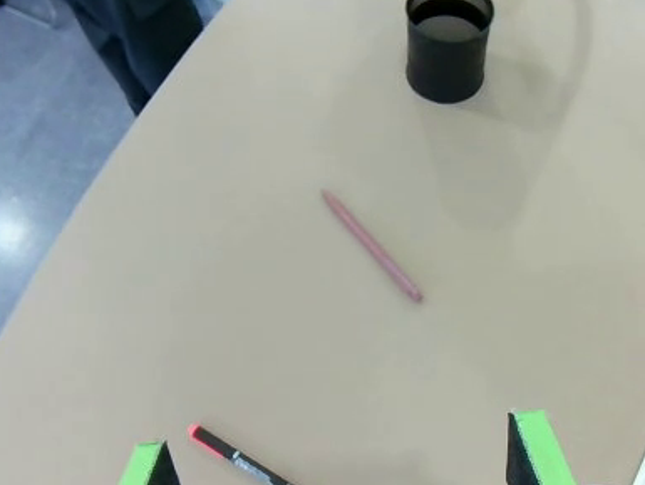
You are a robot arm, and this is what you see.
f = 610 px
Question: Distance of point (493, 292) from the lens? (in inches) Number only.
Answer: 20.9

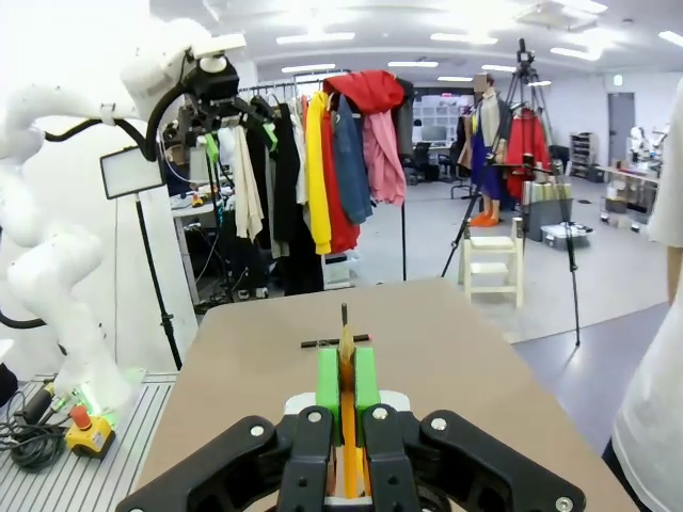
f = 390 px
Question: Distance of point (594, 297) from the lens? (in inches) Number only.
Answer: 103.3

